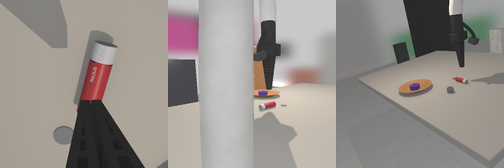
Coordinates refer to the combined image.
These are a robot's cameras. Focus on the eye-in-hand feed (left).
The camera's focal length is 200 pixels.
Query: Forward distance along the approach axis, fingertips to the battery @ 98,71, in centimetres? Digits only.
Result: 5.4
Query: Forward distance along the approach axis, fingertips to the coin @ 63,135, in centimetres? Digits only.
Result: 7.3
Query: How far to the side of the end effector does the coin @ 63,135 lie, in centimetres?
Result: left by 2.1
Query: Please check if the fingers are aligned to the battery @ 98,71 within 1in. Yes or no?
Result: Yes
